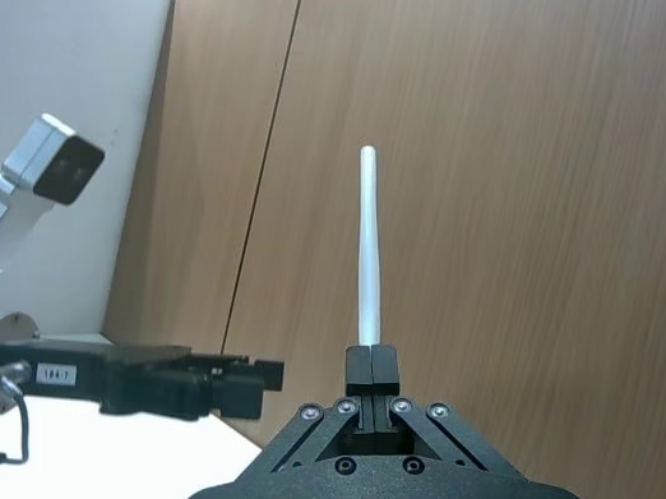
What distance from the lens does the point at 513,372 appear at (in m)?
0.460

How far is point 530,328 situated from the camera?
455 millimetres

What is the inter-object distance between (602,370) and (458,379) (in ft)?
0.432

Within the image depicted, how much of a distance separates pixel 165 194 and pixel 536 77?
2.109ft

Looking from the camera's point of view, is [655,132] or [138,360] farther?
[655,132]

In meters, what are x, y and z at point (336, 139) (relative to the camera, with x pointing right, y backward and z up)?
(0.004, -0.628, 0.137)

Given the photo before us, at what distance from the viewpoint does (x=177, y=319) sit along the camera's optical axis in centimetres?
82.0

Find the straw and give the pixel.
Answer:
(368,250)

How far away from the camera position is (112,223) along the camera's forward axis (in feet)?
3.163

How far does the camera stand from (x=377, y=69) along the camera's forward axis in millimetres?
596

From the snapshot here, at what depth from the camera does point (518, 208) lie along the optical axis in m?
0.471

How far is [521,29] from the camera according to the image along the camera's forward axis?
1.591 feet

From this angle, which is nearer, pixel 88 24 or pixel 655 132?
pixel 655 132

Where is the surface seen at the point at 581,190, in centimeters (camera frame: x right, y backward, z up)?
(21.9, -43.7, 5.2)

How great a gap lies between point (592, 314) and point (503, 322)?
78mm

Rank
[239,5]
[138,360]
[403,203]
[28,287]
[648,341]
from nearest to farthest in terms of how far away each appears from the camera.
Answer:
[138,360], [648,341], [403,203], [239,5], [28,287]

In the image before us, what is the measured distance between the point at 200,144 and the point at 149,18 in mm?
291

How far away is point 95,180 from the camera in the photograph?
3.003ft
